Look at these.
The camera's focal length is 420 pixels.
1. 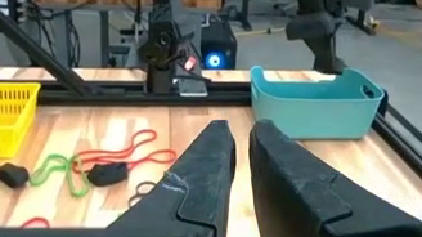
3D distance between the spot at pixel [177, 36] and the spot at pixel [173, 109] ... 11.9 cm
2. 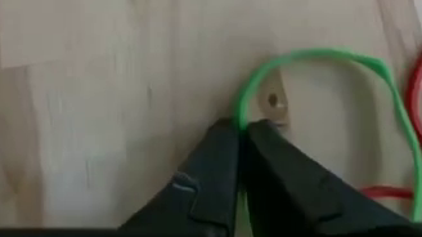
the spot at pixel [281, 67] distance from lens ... 10.2 cm
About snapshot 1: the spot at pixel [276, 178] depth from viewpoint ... 8.3 cm
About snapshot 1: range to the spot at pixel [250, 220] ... 46.9 cm
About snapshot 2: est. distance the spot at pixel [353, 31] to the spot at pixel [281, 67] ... 2.1 cm
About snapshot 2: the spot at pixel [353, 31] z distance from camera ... 10.4 cm
